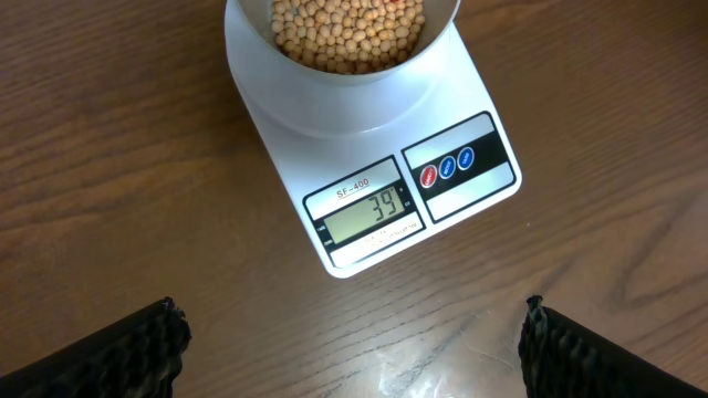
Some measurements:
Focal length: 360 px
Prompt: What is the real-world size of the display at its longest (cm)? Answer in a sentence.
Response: The length of the display is about 5.1 centimetres.

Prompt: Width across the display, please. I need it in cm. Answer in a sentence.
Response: The width of the display is 1.8 centimetres.

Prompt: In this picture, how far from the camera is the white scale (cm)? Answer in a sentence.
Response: The depth of the white scale is 23.9 centimetres.

